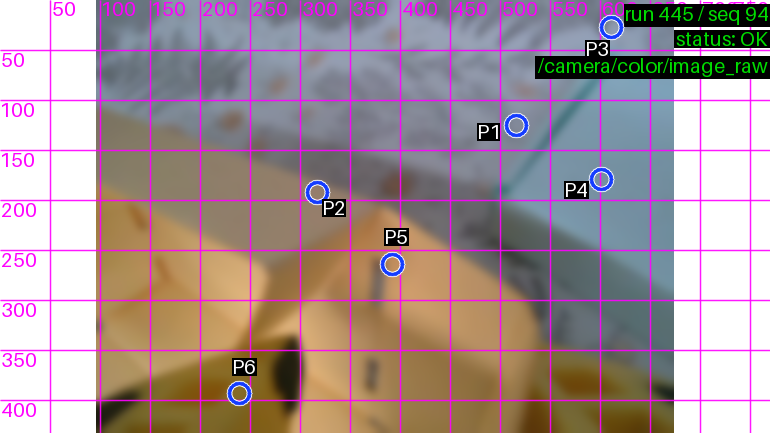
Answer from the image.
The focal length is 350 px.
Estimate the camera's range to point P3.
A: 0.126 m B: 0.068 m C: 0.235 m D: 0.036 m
C
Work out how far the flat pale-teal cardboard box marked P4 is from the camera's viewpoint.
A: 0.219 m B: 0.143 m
B
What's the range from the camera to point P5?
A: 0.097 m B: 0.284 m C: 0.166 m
A
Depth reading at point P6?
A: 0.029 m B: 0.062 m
B
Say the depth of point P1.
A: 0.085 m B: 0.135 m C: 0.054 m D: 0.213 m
D
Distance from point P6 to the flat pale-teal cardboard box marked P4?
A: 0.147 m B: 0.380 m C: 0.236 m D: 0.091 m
A
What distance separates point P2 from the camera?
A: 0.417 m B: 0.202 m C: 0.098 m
C
